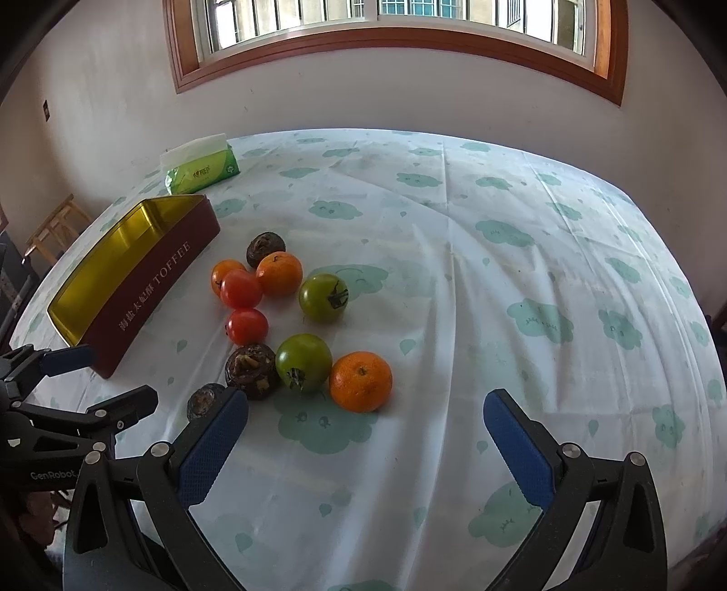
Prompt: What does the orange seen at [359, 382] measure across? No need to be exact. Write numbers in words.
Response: Four centimetres.

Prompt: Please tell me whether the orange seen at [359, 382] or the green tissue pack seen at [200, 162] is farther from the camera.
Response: The green tissue pack.

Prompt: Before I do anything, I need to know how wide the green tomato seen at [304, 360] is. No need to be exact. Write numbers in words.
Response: Three centimetres.

